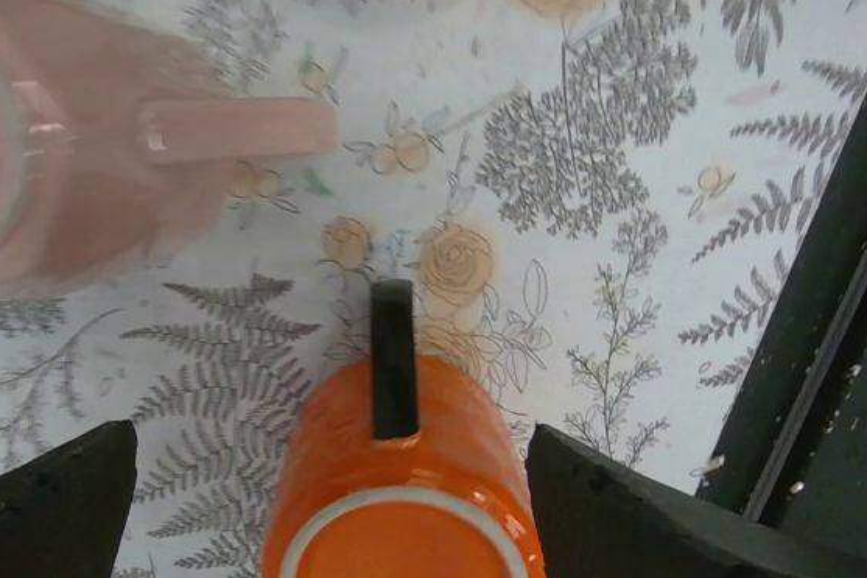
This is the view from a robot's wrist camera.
1. If the photo is trimmed a little at a time from the bottom, which of the orange mug at (403, 561) or the pink mug at (28, 130) gets cut off first?
the orange mug
2. Knock the handle at (262, 126) into the pink mug at (28, 130): which way does the pink mug at (28, 130) go on camera, right or left?
left
3. If the photo is rotated 90 degrees clockwise, which ends up farther left: the orange mug at (403, 561) or the handle at (262, 126)?
the orange mug
4. Suppose the planner flips the frame vertically. Which side, left or right, holds the pink mug at (28, 130)?
left
5. To make the handle at (262, 126) bump the orange mug at (403, 561) by a sideways shove, should the shove go rightward or leftward, as the camera sees it?
rightward
